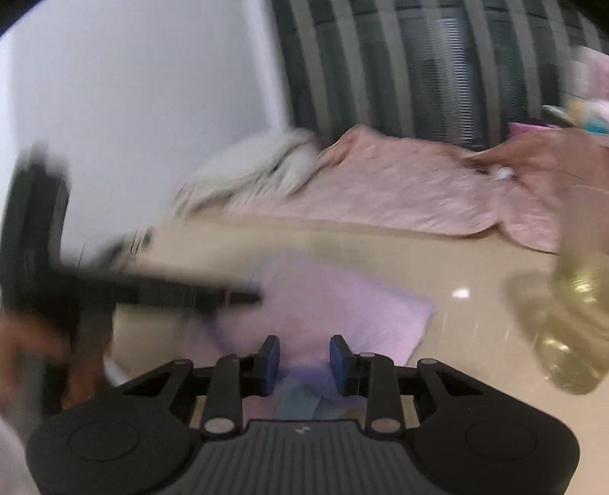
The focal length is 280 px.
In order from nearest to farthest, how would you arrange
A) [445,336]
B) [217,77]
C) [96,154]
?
[445,336], [96,154], [217,77]

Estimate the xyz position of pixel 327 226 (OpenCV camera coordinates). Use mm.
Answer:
(36, -71, 404)

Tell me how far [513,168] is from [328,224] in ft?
1.372

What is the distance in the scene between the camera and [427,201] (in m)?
0.429

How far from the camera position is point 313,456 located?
0.046 metres

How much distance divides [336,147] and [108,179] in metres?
0.634

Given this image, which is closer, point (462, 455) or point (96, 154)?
point (462, 455)

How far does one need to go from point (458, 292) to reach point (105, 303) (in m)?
0.263

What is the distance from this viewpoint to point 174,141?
658mm

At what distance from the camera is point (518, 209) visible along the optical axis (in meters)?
0.345

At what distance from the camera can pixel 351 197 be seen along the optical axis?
0.504 m

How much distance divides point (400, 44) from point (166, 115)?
0.695 m

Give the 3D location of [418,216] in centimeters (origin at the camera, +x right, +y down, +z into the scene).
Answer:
(16.8, -8.7, 37.9)

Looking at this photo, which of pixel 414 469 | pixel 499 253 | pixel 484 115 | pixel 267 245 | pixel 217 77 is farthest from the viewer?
pixel 217 77

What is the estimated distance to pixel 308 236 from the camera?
39.7 centimetres

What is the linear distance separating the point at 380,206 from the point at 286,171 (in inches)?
8.99

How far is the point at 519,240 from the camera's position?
26.7 cm

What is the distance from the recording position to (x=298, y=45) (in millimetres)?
760

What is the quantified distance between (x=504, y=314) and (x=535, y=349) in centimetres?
4.5

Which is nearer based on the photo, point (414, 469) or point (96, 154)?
point (414, 469)

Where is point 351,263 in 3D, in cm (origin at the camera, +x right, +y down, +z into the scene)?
(5.4, -1.4, 30.7)

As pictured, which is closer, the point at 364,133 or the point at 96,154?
the point at 96,154

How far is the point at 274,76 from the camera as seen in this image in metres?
0.879
